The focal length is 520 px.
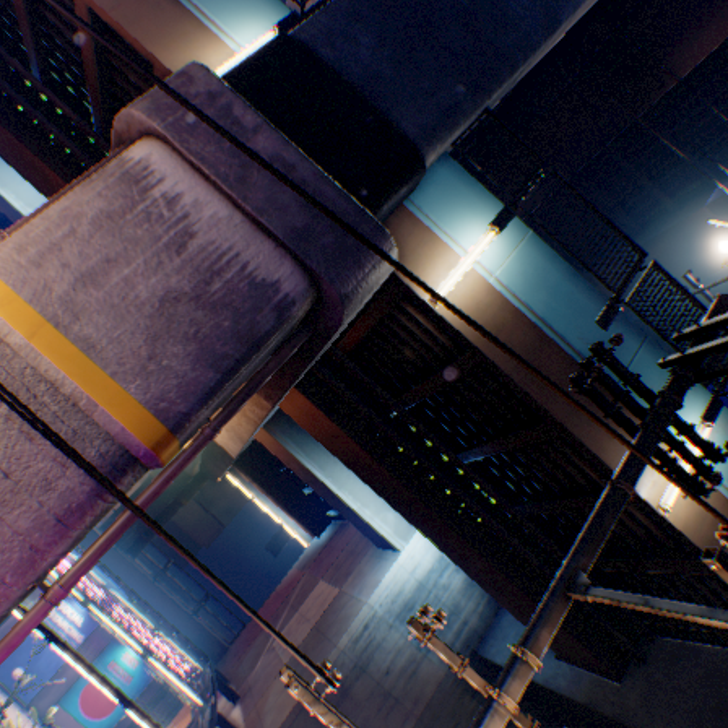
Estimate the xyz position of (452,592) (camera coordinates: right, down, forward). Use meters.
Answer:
(2.74, 7.19, 16.39)

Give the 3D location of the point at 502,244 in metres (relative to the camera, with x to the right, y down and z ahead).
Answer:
(2.37, -2.06, 9.31)

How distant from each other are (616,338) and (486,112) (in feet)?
20.0

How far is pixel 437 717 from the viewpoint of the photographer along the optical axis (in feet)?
49.9

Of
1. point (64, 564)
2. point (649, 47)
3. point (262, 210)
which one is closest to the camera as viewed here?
point (262, 210)

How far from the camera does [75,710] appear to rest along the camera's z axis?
70.8 ft

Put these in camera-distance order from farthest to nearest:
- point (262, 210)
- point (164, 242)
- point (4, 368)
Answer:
point (262, 210), point (164, 242), point (4, 368)

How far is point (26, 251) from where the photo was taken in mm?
6101

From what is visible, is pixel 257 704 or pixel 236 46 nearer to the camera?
pixel 236 46

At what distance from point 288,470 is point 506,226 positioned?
20251 millimetres

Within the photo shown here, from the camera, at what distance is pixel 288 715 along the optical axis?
14.0 meters

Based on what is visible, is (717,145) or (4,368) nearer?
(4,368)

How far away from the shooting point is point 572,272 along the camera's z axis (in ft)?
31.6

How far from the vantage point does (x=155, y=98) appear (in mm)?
7159

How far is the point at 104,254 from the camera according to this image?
6378mm

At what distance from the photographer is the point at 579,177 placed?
23845mm

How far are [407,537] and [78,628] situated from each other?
17.0 metres

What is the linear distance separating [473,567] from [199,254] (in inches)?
383

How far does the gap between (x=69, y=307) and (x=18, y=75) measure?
27.8 ft

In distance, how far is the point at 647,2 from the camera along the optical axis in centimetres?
1703

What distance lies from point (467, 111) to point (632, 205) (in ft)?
58.5

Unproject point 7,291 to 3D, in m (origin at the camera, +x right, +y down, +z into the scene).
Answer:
(-4.24, -0.86, 5.89)
